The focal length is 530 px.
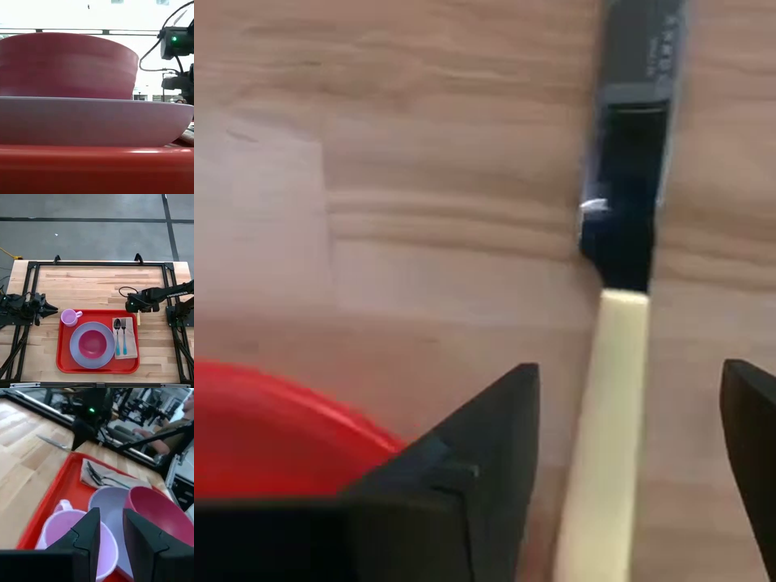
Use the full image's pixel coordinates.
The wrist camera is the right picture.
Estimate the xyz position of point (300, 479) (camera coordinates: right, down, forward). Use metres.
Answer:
(-0.046, 0.047, 0.141)

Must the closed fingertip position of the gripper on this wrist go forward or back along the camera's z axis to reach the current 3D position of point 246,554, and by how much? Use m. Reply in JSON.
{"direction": "back", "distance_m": 0.066}

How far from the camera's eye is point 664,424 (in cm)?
12.1

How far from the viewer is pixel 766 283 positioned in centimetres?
10.8

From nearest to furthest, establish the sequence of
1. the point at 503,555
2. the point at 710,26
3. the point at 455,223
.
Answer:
the point at 503,555, the point at 710,26, the point at 455,223

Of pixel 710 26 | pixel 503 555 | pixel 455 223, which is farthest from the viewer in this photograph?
pixel 455 223

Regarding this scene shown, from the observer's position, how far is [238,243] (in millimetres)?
136

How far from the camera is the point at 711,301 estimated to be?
0.112 meters

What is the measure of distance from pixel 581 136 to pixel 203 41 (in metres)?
0.084

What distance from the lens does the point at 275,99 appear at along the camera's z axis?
0.124 metres

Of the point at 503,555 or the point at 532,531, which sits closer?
the point at 503,555

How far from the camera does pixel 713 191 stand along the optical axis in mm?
106

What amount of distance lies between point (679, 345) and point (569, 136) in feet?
0.174

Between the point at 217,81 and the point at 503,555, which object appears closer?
the point at 503,555

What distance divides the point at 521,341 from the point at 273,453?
0.069 meters

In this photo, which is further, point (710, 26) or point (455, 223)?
point (455, 223)

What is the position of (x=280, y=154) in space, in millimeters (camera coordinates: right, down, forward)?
(-45, -31, 127)

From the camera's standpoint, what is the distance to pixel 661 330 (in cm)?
11.6

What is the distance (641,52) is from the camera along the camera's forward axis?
0.101m

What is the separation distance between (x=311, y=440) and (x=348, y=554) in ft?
0.345

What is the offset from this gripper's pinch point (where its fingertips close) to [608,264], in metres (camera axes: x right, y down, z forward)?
(-0.003, -0.025, 0.006)

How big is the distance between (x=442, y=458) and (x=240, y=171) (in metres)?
0.093

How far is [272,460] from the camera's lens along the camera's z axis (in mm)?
142

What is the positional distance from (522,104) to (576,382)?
0.065m

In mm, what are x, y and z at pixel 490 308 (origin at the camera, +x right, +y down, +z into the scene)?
(2, 4, 125)

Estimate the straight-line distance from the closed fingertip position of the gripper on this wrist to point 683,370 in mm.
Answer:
20

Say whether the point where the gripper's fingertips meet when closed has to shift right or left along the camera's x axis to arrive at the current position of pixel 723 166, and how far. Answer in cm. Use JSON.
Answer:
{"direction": "right", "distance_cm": 2.0}
